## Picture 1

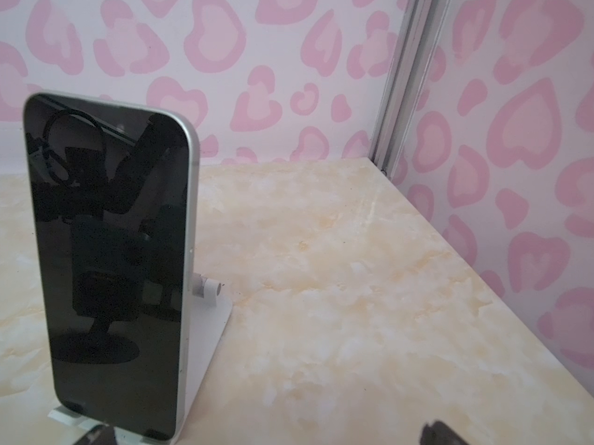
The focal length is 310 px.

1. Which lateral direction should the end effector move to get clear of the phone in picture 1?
right
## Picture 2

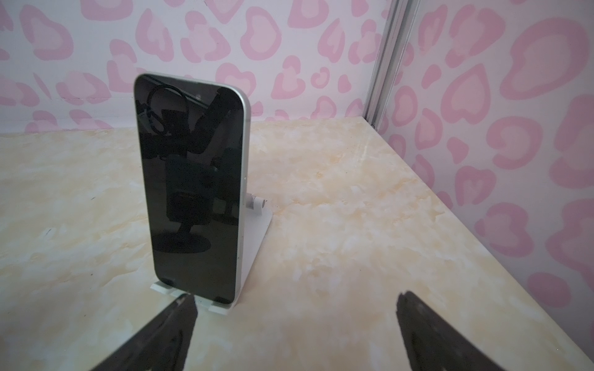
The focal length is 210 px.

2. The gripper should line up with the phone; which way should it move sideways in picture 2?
left
